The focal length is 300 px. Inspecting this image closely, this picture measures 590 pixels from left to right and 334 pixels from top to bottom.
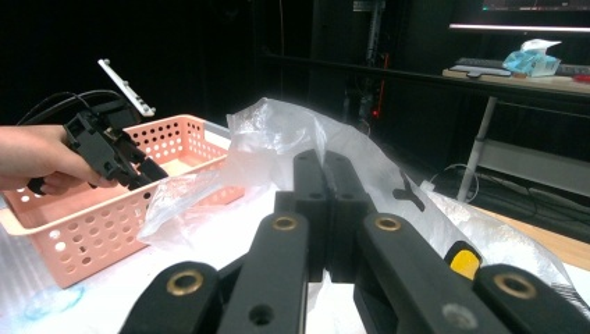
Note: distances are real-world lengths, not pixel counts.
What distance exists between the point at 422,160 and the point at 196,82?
4.542 ft

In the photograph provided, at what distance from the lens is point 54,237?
0.920 feet

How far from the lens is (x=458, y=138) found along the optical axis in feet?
5.490

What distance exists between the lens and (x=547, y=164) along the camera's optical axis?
136.5 centimetres

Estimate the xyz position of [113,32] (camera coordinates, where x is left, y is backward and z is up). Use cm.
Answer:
(61.7, -102.3, 45.7)

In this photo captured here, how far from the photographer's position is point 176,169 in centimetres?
54.1

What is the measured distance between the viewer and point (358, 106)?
2.031m

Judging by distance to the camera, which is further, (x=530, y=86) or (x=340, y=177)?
(x=530, y=86)

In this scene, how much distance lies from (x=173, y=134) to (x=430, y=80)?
0.817 m

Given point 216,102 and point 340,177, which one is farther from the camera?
point 216,102

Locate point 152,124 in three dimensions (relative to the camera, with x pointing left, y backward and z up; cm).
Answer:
(24.7, -52.5, 7.3)

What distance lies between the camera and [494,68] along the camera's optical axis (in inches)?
43.65

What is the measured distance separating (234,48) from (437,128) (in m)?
1.215

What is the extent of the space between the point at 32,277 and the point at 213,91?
1.266m

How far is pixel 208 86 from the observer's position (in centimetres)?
144.5

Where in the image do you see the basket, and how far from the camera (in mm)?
(105, 223), 313 mm

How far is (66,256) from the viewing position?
0.968 ft

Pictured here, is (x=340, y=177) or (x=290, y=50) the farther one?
(x=290, y=50)
